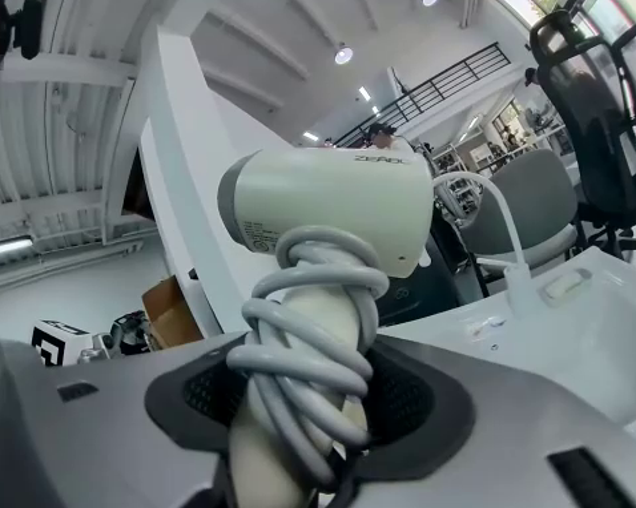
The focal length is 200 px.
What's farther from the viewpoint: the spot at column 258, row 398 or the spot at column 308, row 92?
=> the spot at column 308, row 92
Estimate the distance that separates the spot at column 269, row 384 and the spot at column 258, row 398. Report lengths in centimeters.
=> 0.8 cm
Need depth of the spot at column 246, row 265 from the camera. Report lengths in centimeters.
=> 61.3 cm
